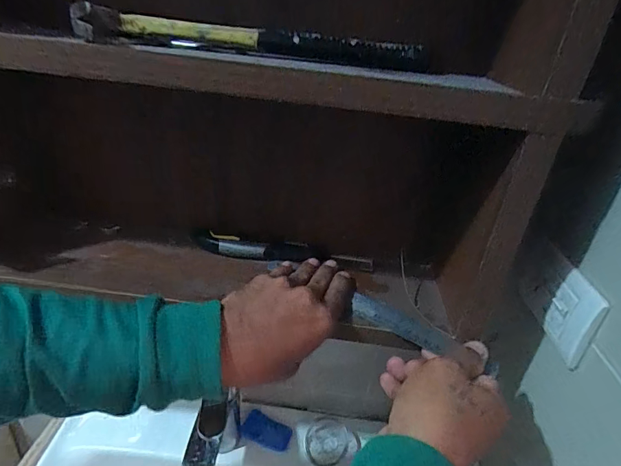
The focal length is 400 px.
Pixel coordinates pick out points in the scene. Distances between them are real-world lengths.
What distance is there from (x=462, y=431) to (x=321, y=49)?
1.020 feet

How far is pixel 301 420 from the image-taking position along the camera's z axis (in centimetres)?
61.1

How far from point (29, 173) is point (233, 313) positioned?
0.793 feet

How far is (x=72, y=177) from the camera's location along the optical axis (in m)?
0.38

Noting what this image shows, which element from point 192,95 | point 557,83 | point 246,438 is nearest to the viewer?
point 557,83

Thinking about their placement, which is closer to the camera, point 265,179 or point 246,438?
point 265,179

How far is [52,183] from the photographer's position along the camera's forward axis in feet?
1.25

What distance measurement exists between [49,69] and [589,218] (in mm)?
428

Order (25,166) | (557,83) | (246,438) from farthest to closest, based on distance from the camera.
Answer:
(246,438)
(25,166)
(557,83)

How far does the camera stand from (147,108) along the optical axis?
30.7 centimetres

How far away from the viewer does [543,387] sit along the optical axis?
0.38 meters

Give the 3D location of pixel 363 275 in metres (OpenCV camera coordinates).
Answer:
(0.057, 0.047, 0.433)

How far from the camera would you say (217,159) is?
1.229 ft

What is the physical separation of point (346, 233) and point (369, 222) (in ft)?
0.10

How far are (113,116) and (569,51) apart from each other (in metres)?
0.33

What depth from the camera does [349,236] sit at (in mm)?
469

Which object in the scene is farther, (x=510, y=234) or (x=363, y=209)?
(x=363, y=209)

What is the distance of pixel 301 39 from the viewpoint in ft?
1.09

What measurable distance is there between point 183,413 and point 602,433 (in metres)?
0.53

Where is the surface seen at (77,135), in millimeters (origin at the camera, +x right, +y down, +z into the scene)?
(-198, -83, 337)

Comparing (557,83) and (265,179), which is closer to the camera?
(557,83)

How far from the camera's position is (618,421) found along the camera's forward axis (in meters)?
0.29

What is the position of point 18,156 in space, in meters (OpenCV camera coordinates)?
(-0.258, -0.068, 0.349)
